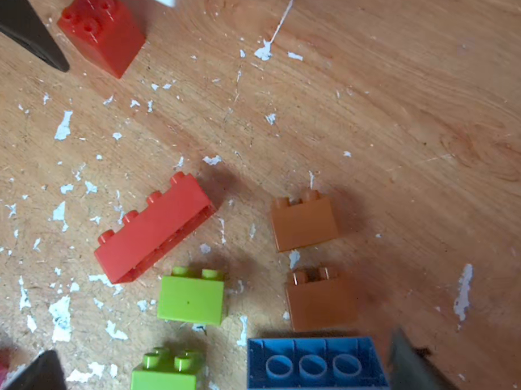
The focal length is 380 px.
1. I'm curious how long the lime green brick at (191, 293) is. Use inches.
~1.3 inches
